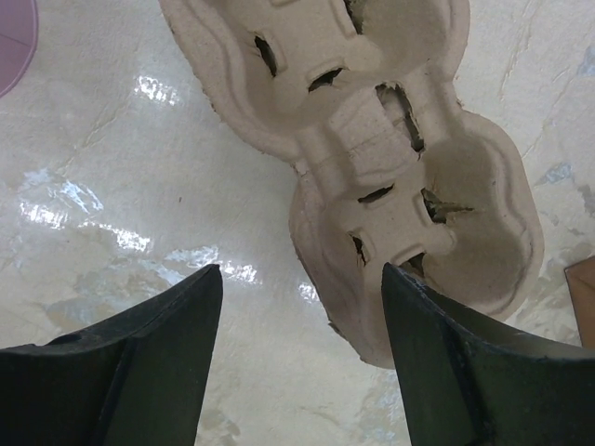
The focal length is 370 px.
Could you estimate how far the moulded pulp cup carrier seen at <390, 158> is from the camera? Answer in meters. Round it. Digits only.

0.15

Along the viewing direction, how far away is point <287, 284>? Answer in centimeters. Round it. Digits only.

24

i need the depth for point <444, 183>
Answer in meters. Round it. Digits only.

0.18

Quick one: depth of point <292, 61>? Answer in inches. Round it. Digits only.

7

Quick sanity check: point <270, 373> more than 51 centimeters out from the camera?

no

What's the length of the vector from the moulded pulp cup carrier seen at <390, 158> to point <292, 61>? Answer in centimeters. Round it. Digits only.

7

